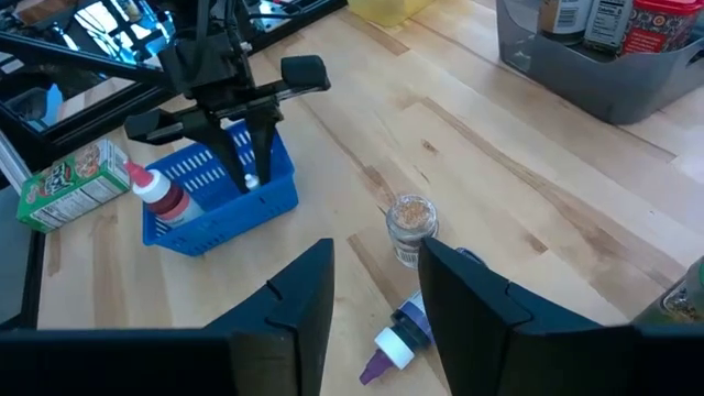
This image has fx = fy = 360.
### Considering only the image's vertical axis, to reach the small jar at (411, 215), which way does the purple-capped bottle need to move?
up

### Can you tell me which way the gripper should slide sideways to avoid the purple-capped bottle?
left

### Please indicate whether the small jar is to the left or right of the robot's gripper in the image.
right

